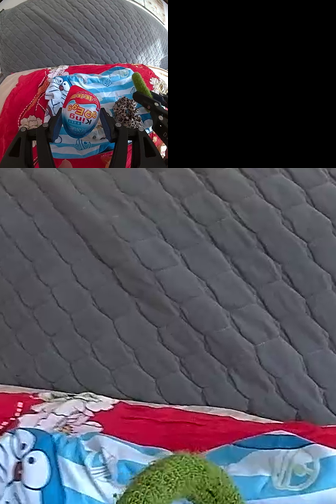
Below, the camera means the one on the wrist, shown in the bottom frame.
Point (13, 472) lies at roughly 0.278 m from the camera.
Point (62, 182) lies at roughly 0.520 m from the camera.
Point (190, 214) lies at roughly 0.487 m from the camera.
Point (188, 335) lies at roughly 0.501 m from the camera.
